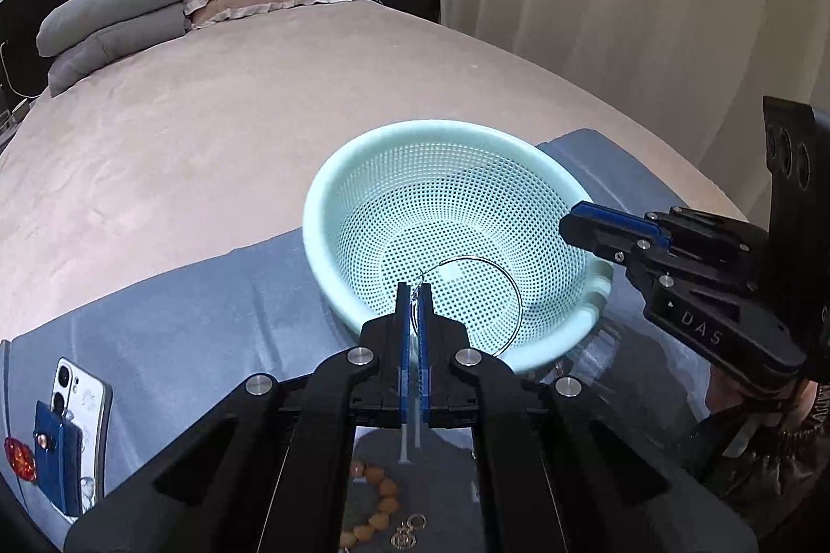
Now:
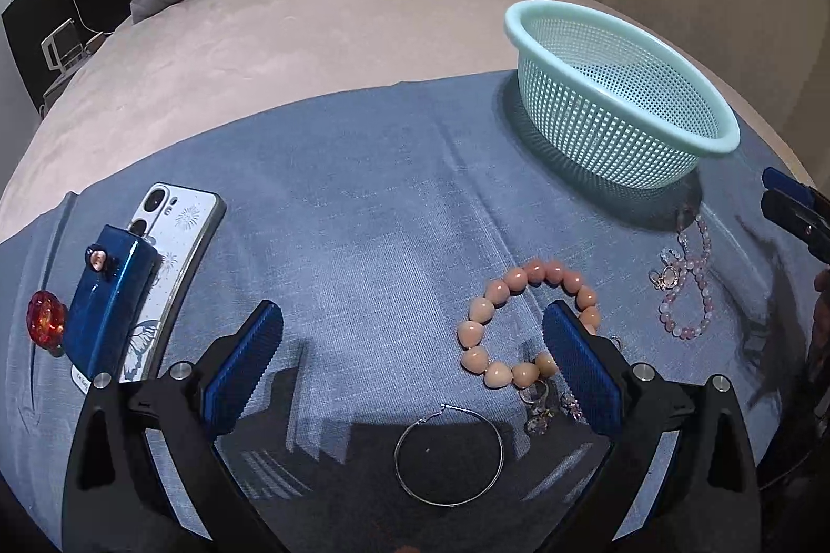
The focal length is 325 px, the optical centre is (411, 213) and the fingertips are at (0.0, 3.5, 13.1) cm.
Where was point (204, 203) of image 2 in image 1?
[96, 389]
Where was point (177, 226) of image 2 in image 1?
[84, 406]
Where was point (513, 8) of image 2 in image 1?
[325, 167]
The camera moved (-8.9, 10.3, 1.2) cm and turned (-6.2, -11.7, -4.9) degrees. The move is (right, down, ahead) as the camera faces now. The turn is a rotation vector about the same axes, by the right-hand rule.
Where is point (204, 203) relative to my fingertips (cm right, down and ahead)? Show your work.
In image 1: (96, 389)
Lens distortion: too large to triangulate
Estimated depth ≈ 17.3 cm
Right of the camera ≈ -12.9 cm
Down from the camera ≈ -0.6 cm
Offset = (right, down, depth) - fingertips = (-12.9, -0.6, 17.3) - (0.0, 3.5, 13.1) = (-12.9, -4.1, 4.2) cm
Between the fingers? no
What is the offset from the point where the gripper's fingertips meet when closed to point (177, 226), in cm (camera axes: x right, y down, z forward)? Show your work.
In image 1: (84, 406)
Lens distortion: too large to triangulate
Estimated depth ≈ 16.2 cm
Right of the camera ≈ -14.4 cm
Down from the camera ≈ 0.8 cm
Offset = (right, down, depth) - fingertips = (-14.4, 0.8, 16.2) - (0.0, 3.5, 13.1) = (-14.4, -2.7, 3.1) cm
Between the fingers? no
